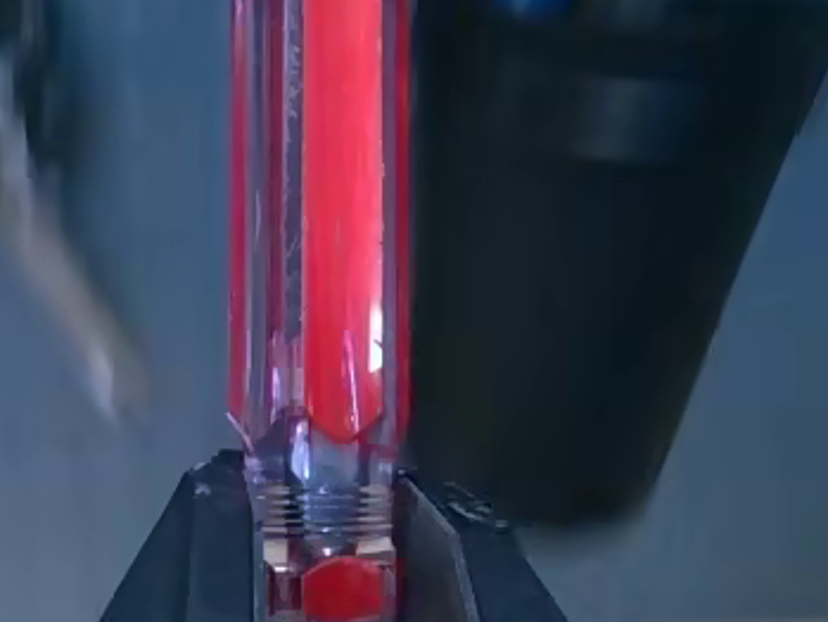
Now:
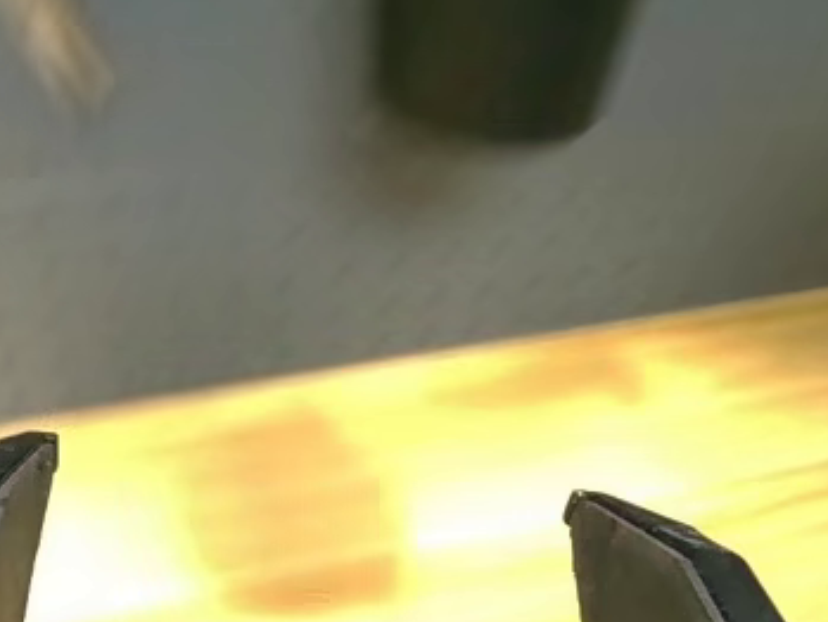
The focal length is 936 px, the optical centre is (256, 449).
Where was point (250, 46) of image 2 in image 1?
hidden
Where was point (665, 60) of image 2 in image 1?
[742, 403]
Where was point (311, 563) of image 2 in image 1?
out of view
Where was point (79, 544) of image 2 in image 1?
out of view
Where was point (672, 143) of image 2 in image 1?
[751, 478]
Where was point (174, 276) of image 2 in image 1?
hidden
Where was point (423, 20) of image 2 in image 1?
[451, 405]
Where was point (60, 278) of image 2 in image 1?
[99, 549]
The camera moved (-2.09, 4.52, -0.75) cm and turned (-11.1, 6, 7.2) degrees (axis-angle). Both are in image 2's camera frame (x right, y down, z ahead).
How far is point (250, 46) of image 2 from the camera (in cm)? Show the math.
Match in image 1: hidden, so can't triangulate
Estimated depth ~ 30.8 cm
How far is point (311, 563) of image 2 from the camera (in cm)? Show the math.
Match in image 1: out of view, so can't triangulate
Estimated depth ~ 40.1 cm
